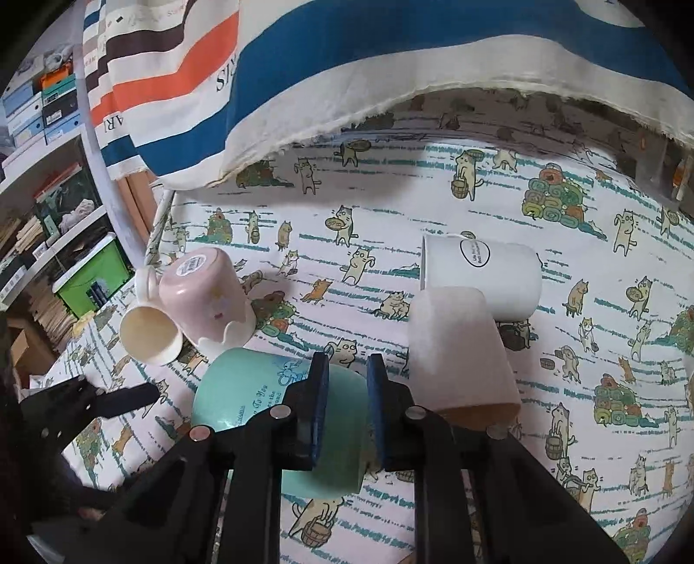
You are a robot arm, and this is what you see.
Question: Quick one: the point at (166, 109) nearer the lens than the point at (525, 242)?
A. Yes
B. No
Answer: B. No

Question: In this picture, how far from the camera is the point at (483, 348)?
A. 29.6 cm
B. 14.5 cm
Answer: B. 14.5 cm

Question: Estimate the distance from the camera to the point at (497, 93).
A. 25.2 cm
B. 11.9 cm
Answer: A. 25.2 cm

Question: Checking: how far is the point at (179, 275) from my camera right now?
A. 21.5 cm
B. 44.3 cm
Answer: A. 21.5 cm

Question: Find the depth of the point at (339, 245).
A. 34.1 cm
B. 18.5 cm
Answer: A. 34.1 cm

